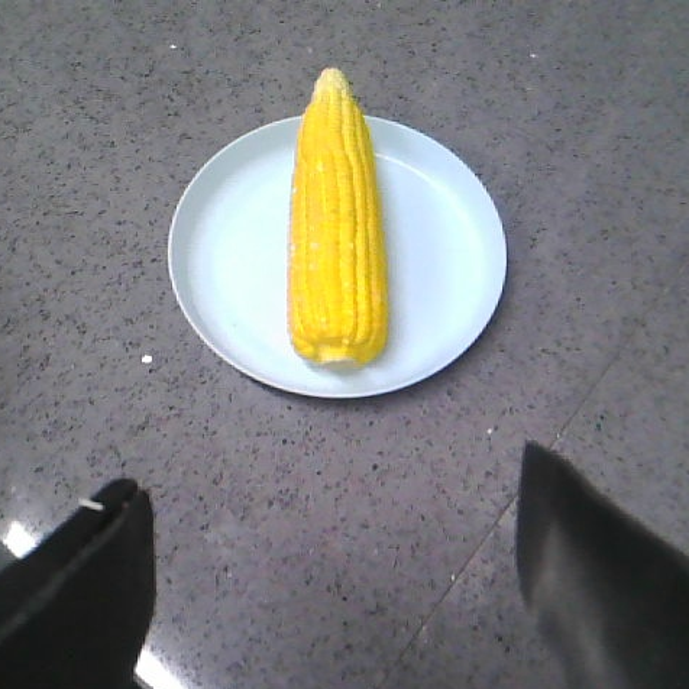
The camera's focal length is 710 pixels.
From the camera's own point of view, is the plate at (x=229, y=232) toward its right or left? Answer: left
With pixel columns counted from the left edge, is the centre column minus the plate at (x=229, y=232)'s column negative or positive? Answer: positive
